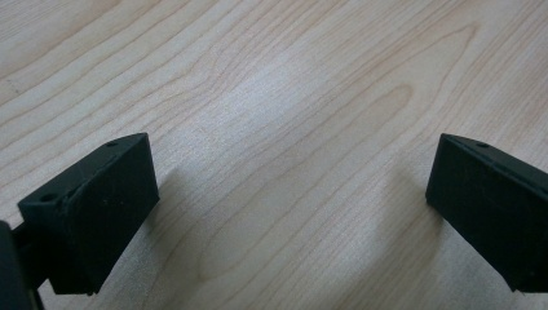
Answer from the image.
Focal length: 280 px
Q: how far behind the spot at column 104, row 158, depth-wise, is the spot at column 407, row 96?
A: about 48 millimeters
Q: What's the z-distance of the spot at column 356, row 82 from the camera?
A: about 113 millimeters
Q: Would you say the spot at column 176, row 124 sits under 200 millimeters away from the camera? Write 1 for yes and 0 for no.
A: 1
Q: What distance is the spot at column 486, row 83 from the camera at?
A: about 113 millimeters
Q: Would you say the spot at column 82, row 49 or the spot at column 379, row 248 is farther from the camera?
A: the spot at column 82, row 49
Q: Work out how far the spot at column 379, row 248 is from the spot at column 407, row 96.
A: about 61 millimeters
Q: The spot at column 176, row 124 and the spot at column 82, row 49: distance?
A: about 57 millimeters
